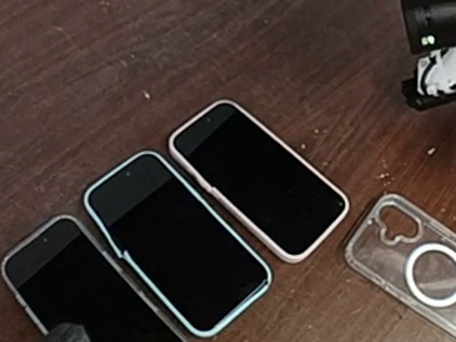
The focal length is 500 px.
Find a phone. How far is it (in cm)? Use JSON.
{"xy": [236, 159], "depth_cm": 41.4}
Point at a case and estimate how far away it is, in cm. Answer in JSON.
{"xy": [440, 274], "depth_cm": 38.4}
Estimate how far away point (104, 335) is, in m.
0.31
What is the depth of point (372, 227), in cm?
40.4
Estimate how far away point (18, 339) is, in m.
0.30
